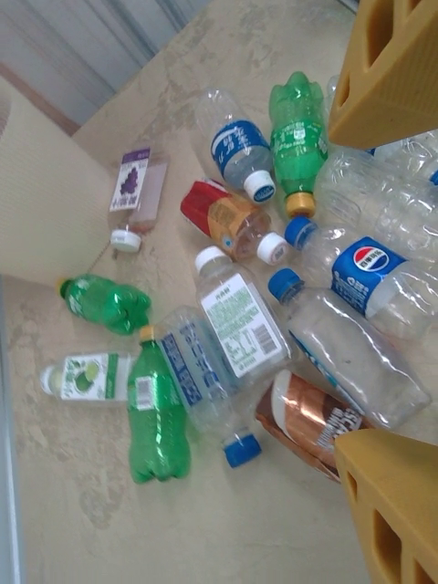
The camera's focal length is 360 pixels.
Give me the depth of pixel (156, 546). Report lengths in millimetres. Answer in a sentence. I'd estimate 373 millimetres.
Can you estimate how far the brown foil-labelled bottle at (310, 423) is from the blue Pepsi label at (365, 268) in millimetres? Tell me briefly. roughly 131 millimetres
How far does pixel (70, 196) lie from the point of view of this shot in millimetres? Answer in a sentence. The depth is 470 millimetres.
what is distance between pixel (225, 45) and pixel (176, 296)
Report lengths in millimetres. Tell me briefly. Just about 399 millimetres.
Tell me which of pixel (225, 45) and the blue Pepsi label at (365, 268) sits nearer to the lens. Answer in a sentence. The closer one is the blue Pepsi label at (365, 268).
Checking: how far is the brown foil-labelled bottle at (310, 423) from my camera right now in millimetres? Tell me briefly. Estimated at 274 millimetres.
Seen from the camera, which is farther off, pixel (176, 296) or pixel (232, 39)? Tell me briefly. Pixel (232, 39), by depth.
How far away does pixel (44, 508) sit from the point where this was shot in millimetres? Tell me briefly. Roughly 464 millimetres from the viewpoint.
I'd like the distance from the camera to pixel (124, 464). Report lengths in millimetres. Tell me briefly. 420 millimetres from the camera.
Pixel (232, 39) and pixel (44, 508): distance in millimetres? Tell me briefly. Around 717 millimetres, point to point.
